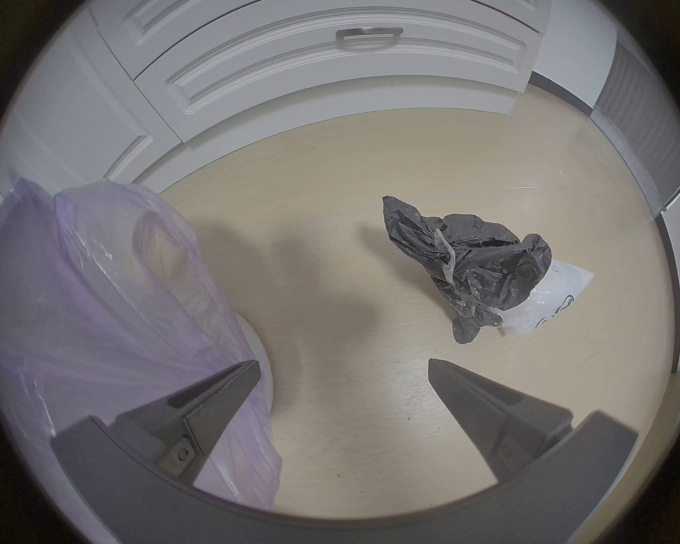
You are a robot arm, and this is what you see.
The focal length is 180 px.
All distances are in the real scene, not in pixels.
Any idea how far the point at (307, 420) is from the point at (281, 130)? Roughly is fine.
498 mm.
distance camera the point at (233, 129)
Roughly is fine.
286 mm.
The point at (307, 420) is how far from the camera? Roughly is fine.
168 mm.
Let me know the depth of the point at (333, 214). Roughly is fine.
239 mm.
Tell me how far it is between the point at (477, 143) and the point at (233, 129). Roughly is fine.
485 mm.
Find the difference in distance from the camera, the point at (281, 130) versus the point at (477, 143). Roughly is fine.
68 mm.
